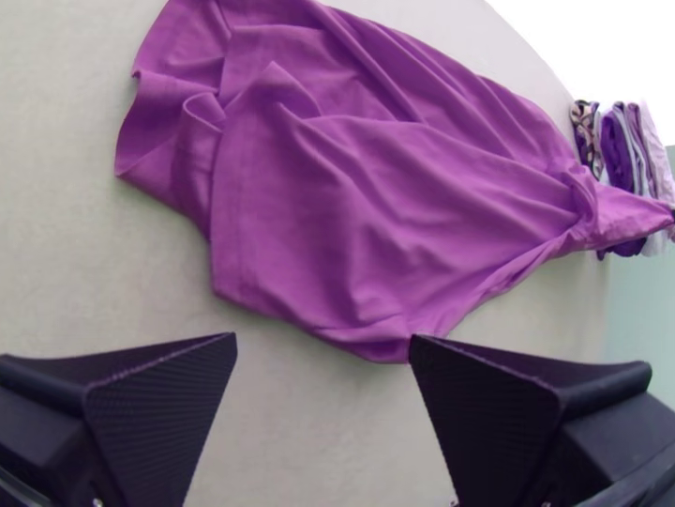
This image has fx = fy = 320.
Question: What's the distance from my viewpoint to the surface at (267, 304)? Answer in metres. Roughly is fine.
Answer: 0.18 m.

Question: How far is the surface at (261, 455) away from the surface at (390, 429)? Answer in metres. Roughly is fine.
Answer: 0.11 m.

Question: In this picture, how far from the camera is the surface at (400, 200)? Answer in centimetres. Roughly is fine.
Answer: 23 cm.

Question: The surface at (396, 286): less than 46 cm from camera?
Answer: Yes.

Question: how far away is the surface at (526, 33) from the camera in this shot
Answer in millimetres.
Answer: 423 mm.

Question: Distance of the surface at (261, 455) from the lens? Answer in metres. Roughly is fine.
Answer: 0.18 m.

